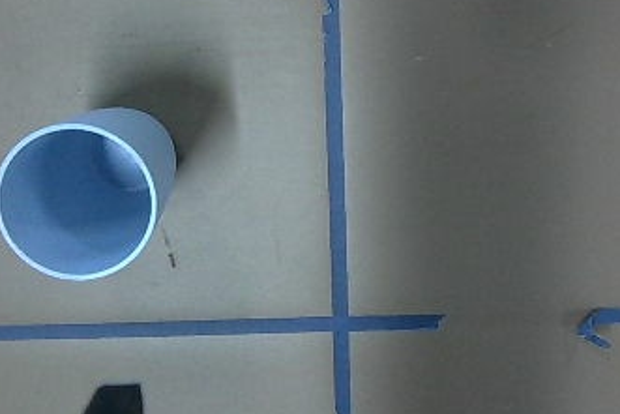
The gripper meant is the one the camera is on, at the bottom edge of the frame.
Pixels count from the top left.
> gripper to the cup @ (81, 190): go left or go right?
left
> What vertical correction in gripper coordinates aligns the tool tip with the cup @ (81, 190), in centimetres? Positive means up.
-3.7
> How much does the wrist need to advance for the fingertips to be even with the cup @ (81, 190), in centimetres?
34.4
